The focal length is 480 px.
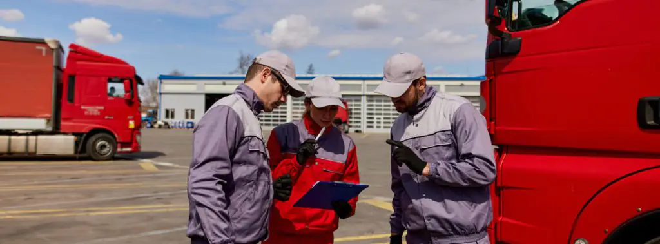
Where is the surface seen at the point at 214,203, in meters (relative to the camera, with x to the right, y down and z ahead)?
(-0.48, 0.34, 2.00)

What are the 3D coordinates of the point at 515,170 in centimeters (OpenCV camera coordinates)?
(116, 30, 301)

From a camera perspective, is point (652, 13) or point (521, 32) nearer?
point (652, 13)

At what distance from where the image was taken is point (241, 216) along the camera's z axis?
2174 mm

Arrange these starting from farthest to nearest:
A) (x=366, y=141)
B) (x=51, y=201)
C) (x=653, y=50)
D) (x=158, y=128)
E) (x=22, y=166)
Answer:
(x=158, y=128)
(x=366, y=141)
(x=22, y=166)
(x=51, y=201)
(x=653, y=50)

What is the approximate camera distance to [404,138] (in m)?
2.63

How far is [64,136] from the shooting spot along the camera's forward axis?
13336 millimetres

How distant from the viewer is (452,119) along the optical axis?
246 centimetres

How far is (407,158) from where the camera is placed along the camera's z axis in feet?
7.80

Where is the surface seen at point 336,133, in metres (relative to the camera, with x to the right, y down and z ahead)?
(0.04, 0.08, 3.11)

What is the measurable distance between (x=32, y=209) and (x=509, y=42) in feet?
22.4

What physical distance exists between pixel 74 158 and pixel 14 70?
3094 millimetres

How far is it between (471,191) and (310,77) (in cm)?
4273

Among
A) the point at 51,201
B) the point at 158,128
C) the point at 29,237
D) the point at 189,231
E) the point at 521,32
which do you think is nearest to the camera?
the point at 189,231

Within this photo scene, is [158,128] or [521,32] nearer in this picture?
[521,32]

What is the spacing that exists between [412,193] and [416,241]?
0.89 ft

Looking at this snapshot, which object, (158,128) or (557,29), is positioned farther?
(158,128)

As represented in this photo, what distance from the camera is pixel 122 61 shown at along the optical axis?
13.8m

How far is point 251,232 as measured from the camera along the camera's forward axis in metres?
2.21

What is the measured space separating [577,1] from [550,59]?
393mm

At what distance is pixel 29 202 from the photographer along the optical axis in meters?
7.39

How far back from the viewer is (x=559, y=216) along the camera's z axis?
2.77 meters

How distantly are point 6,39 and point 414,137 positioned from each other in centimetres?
1396
